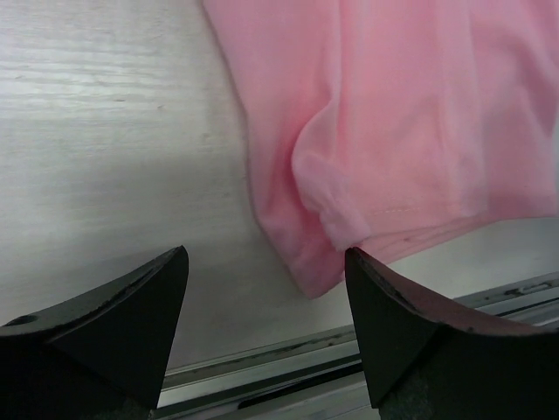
My fingers vs the fabric at [400, 115]: how far apart, left to right? Roughly is fine.
Right: 0.07 m.

0.2 m forward along the gripper axis — would that still leave it short of the fabric at [400, 115]? Write 1 for yes and 0 for no.
0

